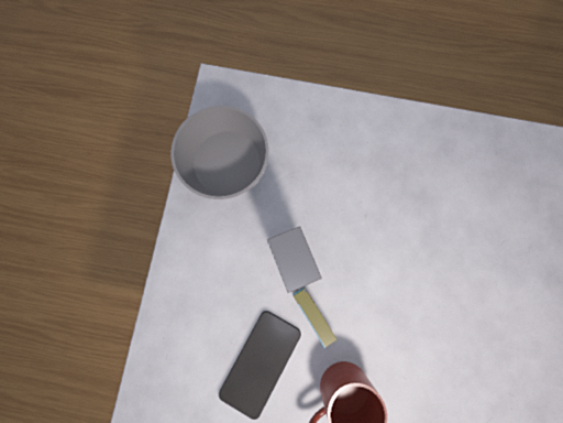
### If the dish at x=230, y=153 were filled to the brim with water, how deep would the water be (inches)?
~2 inches

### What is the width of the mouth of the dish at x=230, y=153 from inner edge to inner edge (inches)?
~5 inches

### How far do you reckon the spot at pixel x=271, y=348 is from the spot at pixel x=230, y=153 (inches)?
~13 inches

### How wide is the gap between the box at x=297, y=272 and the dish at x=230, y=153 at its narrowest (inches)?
~3 inches

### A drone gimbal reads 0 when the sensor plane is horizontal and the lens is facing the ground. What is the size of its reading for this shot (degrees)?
~8 deg

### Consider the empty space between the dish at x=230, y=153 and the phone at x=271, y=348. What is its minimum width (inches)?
~7 inches

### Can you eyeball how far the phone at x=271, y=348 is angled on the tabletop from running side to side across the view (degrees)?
~61 deg

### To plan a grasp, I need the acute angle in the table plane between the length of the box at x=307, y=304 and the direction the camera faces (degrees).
~32 deg

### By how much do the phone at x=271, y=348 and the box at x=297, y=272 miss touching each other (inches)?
~2 inches

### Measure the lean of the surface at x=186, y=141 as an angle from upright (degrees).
~13 deg

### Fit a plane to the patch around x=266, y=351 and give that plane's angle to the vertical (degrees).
~90 deg

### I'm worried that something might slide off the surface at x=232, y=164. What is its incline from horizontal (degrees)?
~0 deg

